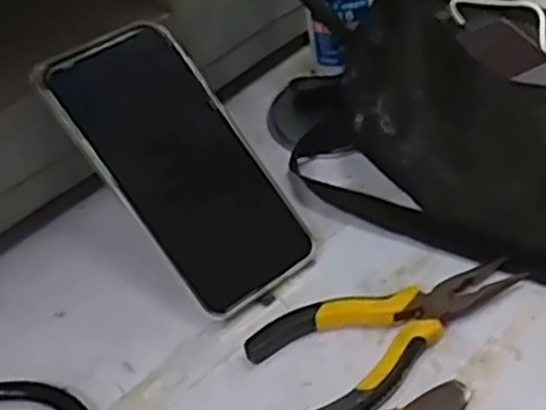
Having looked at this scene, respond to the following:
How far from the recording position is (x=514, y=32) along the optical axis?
20.02 inches

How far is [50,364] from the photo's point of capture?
0.44 m

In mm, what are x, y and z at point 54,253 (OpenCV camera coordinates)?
(-123, 30, 494)

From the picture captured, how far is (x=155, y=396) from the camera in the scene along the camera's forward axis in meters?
0.42

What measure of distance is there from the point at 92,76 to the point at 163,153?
5.4cm

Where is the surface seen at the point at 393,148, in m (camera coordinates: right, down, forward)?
(0.072, -0.034, 0.446)

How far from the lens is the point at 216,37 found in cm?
51.1

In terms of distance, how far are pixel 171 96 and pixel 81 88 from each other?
4.6 centimetres

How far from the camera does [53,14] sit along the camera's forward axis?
1.629 feet

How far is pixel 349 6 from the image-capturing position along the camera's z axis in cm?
52.9

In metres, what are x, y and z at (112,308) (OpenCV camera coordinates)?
(-0.086, 0.059, 0.459)

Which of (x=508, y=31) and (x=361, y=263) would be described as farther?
(x=508, y=31)

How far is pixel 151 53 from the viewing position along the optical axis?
1.514 feet

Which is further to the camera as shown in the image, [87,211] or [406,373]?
[87,211]

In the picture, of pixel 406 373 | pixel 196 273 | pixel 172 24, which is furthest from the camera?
pixel 172 24

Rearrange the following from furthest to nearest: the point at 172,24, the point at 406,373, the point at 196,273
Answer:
the point at 172,24
the point at 196,273
the point at 406,373

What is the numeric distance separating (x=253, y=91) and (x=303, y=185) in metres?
0.11

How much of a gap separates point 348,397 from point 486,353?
8.2 cm

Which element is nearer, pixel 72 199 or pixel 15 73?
pixel 15 73

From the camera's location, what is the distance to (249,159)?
46.1 cm

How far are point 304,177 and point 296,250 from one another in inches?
2.63

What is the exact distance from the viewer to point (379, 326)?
1.370 feet

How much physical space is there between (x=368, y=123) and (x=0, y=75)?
200 millimetres
